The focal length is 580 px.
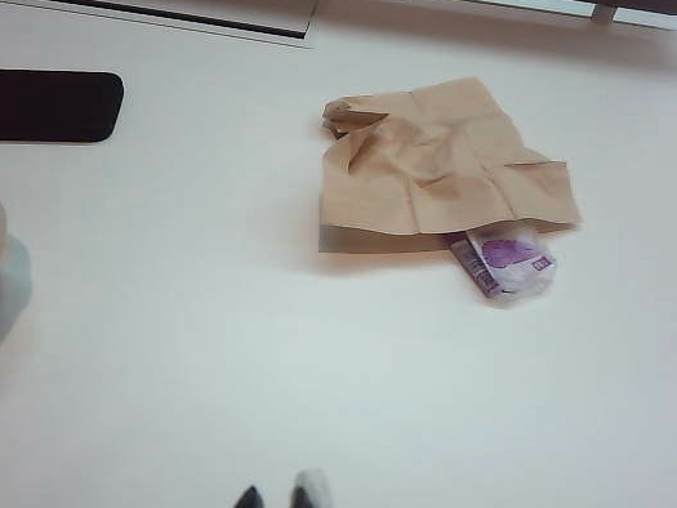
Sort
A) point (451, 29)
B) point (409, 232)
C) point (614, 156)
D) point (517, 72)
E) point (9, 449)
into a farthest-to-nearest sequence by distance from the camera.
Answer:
1. point (451, 29)
2. point (517, 72)
3. point (614, 156)
4. point (409, 232)
5. point (9, 449)

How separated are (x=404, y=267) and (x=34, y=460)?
245mm

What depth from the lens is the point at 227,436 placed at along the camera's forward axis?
31.0cm

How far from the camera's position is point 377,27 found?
622 millimetres

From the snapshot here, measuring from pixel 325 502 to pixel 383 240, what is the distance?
0.188m

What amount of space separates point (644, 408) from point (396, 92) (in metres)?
0.337

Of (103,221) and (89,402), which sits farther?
(103,221)

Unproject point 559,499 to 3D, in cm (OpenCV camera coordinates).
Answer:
(11.4, 12.8, 30.3)

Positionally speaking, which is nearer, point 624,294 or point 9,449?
point 9,449

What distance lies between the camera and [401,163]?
1.444ft

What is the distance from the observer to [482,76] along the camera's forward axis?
57.6 centimetres

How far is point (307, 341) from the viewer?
35.5 cm

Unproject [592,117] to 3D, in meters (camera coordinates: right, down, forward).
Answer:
(0.232, -0.124, 0.543)

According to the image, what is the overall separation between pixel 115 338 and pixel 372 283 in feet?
0.536

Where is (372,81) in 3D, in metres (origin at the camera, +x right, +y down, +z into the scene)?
(0.031, -0.161, 0.553)

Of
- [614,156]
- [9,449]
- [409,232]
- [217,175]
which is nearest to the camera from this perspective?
[9,449]

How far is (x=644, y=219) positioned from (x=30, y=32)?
566mm

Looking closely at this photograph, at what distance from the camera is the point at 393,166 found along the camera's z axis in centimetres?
43.2

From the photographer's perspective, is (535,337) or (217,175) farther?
(217,175)

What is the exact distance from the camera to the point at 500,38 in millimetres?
629

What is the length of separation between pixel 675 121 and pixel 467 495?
0.428 m

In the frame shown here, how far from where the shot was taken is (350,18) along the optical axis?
0.630 metres

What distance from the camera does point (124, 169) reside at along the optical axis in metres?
0.444
